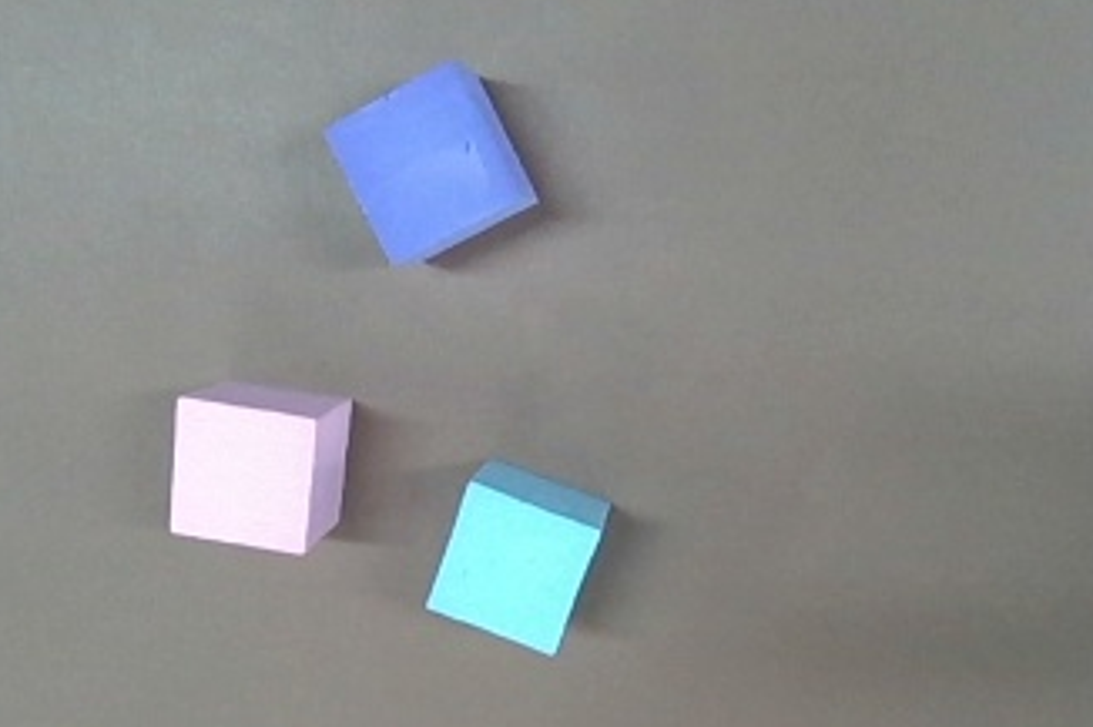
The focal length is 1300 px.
I'm about to grab the purple block at x=430, y=159. How wide is it? A rough figure will do.
~6 centimeters
What's the z-distance of the purple block at x=430, y=159 from the camera? A rough figure will do.
~52 centimeters
